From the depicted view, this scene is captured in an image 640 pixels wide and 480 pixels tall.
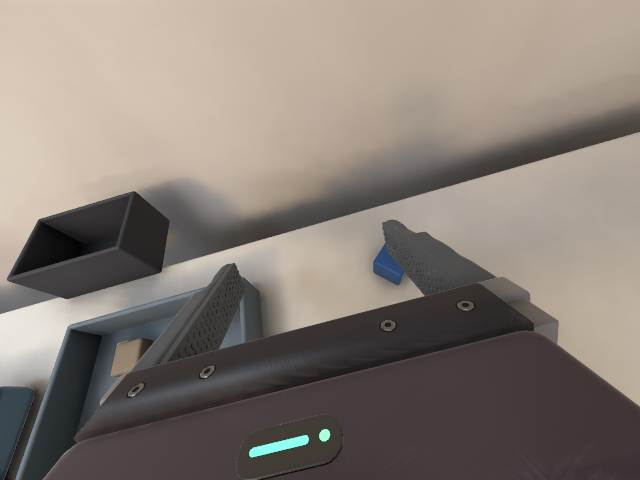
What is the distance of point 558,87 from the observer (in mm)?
373

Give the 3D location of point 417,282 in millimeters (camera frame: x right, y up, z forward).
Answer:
(51, -22, 131)

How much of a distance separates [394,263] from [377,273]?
23 mm

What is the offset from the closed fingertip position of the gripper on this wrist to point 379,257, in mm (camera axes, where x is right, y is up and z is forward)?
(60, -3, 39)

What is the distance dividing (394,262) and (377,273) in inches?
0.90

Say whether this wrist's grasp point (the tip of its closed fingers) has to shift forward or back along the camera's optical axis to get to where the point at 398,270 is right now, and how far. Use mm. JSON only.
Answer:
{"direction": "forward", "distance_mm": 29}

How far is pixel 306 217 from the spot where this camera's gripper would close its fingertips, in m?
0.319

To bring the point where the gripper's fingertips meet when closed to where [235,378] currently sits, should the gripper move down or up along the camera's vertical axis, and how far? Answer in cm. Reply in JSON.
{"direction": "down", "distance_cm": 2.2}

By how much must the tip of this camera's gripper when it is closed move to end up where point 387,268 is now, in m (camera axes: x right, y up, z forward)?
(0.065, -0.012, 0.032)

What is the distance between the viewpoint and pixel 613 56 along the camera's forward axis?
35.0cm

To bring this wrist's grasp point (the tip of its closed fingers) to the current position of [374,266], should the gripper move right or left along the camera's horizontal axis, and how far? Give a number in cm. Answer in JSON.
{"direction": "right", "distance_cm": 5.6}

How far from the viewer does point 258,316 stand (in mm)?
229

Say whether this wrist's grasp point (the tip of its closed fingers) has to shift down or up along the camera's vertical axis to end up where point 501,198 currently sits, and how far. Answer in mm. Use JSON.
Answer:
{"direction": "up", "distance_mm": 56}

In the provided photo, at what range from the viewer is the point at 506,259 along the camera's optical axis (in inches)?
8.93

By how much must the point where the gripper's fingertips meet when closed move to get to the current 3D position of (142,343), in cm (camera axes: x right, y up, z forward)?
(-15.6, -8.2, 4.1)

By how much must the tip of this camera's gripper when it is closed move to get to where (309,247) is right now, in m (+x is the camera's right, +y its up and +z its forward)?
(-0.005, 0.004, 0.086)

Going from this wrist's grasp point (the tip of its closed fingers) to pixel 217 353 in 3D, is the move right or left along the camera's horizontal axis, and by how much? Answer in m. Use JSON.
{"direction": "left", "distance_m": 0.024}

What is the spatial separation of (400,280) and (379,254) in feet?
0.096

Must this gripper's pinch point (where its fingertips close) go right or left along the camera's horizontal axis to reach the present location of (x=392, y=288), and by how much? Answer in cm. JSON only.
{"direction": "right", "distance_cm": 7.4}

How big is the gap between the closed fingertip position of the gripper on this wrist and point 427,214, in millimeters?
152
